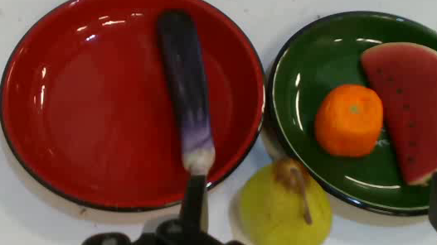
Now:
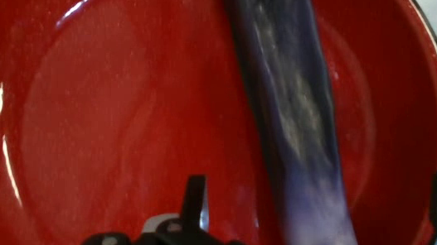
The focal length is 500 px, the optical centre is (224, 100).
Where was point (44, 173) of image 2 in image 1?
[62, 120]
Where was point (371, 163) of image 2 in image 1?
[228, 120]
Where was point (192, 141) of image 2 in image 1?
[140, 109]
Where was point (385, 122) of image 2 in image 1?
[236, 101]
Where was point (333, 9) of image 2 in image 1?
[215, 48]
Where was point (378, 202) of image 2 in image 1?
[229, 136]
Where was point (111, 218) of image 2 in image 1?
[96, 142]
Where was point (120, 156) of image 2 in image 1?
[102, 114]
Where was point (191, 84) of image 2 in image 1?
[140, 82]
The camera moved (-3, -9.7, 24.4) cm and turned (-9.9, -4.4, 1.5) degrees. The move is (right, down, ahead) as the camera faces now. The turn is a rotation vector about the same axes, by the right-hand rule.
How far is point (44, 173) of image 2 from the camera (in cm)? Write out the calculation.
Match in image 1: (62, 120)
Lens distortion: small
Corrected for the turn = (62, 120) rotated by (9.9, 4.4, -1.5) degrees = (102, 37)
Shift in y = 37 - 173 = -136 px
Pixels from centre = 37 - 100 = -63 px
Depth = (focal length * move down - pixels from centre * move ahead) / shift = (500 * (-9.7) - (-63) * 24.4) / (-136) = (-4850 - (-1537.2)) / (-136) = -3312.8 / (-136) = 24.4 cm
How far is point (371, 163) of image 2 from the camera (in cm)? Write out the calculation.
Match in image 1: (228, 120)
Lens distortion: small
Corrected for the turn = (228, 120) rotated by (9.9, 4.4, -1.5) degrees = (266, 32)
Shift in y = 32 - 163 = -131 px
Pixels from centre = 32 - 100 = -68 px
Depth = (focal length * move down - pixels from centre * move ahead) / shift = (500 * (-9.7) - (-68) * 24.4) / (-131) = (-4850 - (-1659.2)) / (-131) = -3190.8 / (-131) = 24.4 cm
